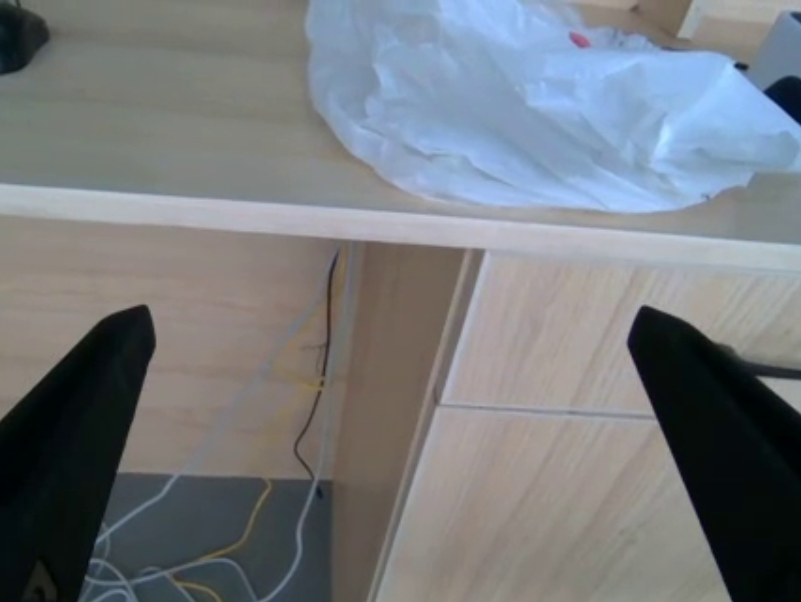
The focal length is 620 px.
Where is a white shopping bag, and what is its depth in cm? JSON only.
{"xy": [540, 104], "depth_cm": 26.2}
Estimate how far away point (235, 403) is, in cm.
107.6
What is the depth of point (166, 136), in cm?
35.2
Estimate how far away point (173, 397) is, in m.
1.066
